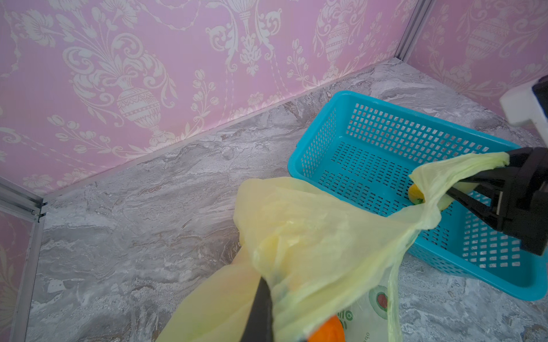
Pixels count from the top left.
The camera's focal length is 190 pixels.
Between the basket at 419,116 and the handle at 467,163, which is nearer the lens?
I'd say the handle.

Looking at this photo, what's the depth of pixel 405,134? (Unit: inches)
Pixel 405,134 sits about 17.1 inches away.

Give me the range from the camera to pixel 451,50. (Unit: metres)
0.620 metres from the camera.

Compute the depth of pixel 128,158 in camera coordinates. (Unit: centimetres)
51.9 centimetres from the camera.

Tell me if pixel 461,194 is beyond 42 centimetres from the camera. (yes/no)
No

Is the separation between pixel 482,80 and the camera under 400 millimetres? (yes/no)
No

